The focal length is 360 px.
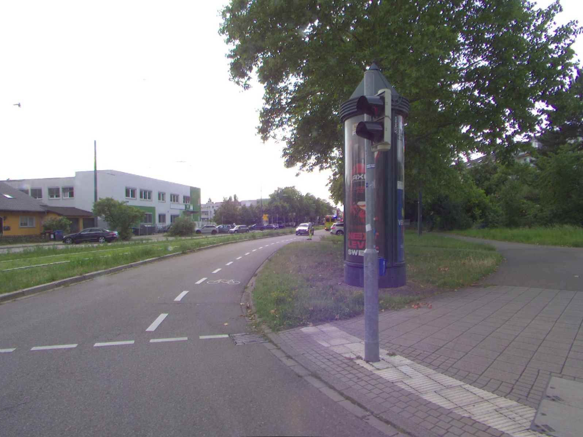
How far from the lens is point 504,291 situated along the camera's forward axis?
8761 mm

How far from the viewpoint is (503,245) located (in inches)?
864

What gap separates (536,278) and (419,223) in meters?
23.4

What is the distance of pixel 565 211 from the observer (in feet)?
95.6

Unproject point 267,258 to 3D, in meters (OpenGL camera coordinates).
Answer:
(-1.06, -1.69, -15.84)

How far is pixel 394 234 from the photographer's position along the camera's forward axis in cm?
826

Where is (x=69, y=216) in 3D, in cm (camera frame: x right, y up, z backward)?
(-2756, 23, -4352)

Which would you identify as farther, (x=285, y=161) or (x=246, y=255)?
(x=285, y=161)

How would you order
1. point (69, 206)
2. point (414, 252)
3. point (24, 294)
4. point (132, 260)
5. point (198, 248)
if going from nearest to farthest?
1. point (24, 294)
2. point (132, 260)
3. point (414, 252)
4. point (198, 248)
5. point (69, 206)

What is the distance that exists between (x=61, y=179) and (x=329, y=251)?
52616 mm

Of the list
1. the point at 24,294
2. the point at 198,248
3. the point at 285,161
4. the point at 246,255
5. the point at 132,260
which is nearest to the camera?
the point at 24,294

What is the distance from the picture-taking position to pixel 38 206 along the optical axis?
139ft

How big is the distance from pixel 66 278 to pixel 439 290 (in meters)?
9.27

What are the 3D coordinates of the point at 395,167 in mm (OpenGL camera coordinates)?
(2422, 1150, -8471)

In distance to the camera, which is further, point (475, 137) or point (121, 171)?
point (121, 171)

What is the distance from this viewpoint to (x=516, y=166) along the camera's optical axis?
586 inches

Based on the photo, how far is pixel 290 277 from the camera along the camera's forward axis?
362 inches

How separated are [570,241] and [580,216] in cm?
1040

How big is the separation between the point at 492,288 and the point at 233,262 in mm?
8656

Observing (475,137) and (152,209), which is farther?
(152,209)

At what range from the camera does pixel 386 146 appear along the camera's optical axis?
3925 mm

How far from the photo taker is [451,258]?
14.3 m

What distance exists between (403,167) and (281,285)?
4.01 meters
